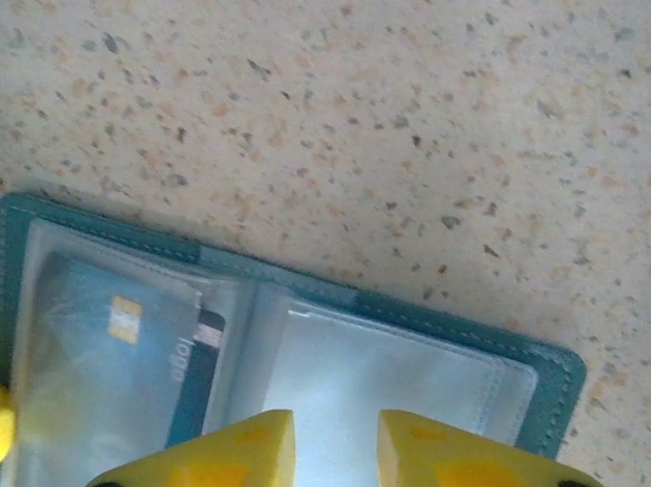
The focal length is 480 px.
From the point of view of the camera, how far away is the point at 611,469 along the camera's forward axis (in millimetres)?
116

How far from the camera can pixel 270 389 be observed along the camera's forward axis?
0.117 m

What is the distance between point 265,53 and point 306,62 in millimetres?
10

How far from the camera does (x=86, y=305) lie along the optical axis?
120 millimetres

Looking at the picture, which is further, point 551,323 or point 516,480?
point 551,323

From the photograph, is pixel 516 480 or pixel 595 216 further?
pixel 595 216

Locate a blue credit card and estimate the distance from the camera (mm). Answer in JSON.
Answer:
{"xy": [121, 349], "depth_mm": 120}

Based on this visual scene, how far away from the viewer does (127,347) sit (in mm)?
120

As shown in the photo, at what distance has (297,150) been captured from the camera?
11.8cm

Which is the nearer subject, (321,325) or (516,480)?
(516,480)

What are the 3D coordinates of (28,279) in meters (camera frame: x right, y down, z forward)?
(-0.078, 0.010, 0.124)

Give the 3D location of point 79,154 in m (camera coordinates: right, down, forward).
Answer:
(-0.066, -0.024, 0.128)

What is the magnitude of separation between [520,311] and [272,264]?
0.063m

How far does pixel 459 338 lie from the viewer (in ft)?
0.378

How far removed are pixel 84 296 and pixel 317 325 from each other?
0.060 metres

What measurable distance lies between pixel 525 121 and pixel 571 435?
0.078 metres

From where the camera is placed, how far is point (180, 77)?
0.121 meters

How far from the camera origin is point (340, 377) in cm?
11.4
